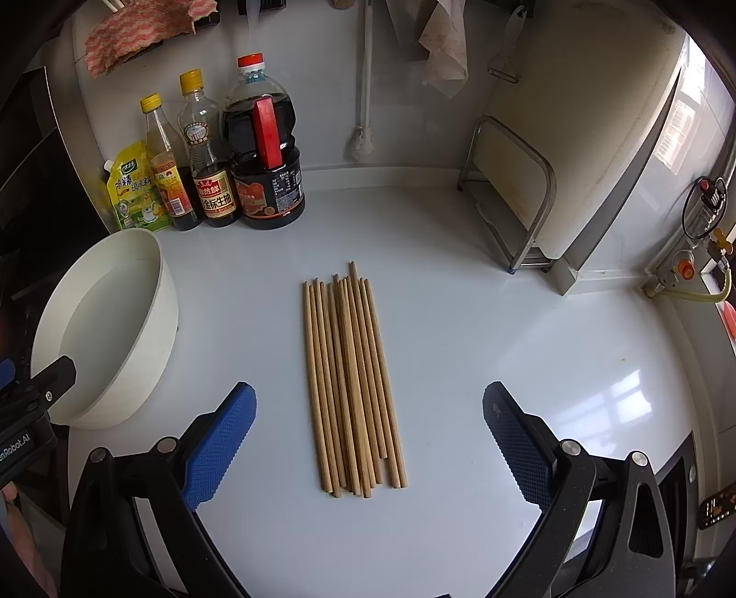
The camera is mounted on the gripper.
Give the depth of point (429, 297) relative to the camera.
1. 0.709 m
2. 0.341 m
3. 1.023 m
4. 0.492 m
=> 2.
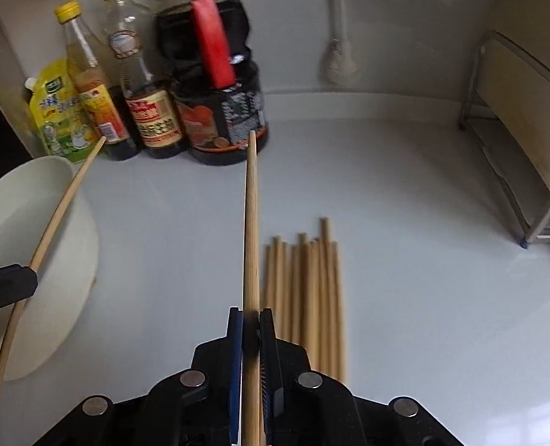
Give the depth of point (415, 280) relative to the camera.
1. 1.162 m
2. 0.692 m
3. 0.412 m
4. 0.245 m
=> 4.
